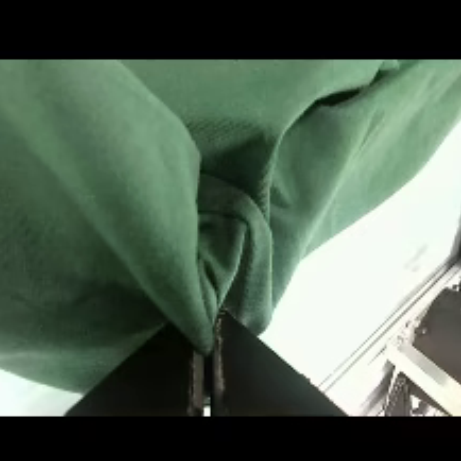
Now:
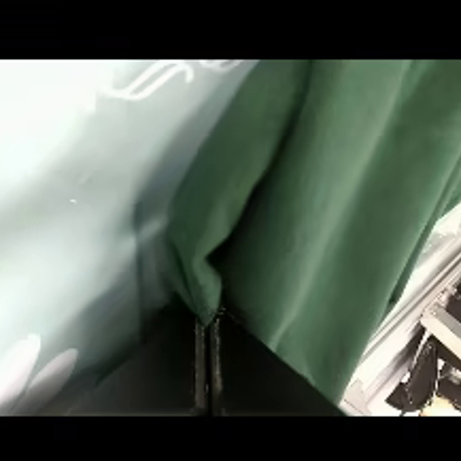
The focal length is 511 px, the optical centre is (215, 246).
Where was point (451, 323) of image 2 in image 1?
[416, 357]
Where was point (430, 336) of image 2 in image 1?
[399, 373]
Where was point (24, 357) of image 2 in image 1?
out of view
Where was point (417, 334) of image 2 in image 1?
[386, 371]
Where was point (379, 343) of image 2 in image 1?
[341, 377]
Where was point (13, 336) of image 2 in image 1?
out of view
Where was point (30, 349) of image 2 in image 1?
out of view
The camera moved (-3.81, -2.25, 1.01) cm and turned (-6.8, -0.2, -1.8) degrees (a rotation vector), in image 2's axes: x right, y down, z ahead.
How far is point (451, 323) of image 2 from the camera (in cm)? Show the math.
Match in image 1: (416, 357)
Lens distortion: small
Without the rotation = (416, 357) rotated by (6.8, 0.2, 1.8) degrees = (412, 301)
Disparity in x = 412 − 451 = -39 px
Pixels from centre = 412 − 215 = 197 px
Depth = (focal length × move right − pixels from centre × move ahead) ÷ disparity = (511 × (-3.81) − 197 × 1.01) ÷ (-39) = (-1946.91 − 198.97) ÷ (-39) = -2145.88 ÷ (-39) = 55.0 cm
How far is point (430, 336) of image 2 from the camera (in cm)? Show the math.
Match in image 1: (399, 373)
Lens distortion: small
Without the rotation = (399, 373) rotated by (6.8, 0.2, 1.8) degrees = (394, 316)
Disparity in x = 394 − 430 = -36 px
Pixels from centre = 394 − 215 = 179 px
Depth = (focal length × move right − pixels from centre × move ahead) ÷ disparity = (511 × (-3.81) − 179 × 1.01) ÷ (-36) = (-1946.91 − 180.79) ÷ (-36) = -2127.7 ÷ (-36) = 59.1 cm
